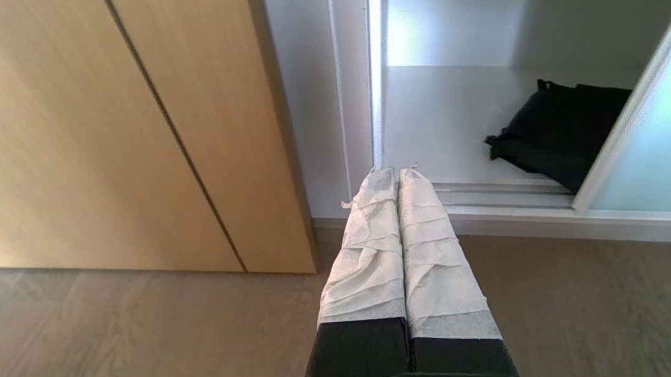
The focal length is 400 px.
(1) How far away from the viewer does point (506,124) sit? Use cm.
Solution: 104.4 centimetres.
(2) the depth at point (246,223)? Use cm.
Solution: 74.5 centimetres.
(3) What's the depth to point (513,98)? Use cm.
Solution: 112.0 centimetres.
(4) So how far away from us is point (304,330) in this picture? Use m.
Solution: 0.803 metres.
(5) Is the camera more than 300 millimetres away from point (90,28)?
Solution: Yep.
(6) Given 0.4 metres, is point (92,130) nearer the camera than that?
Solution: Nope.
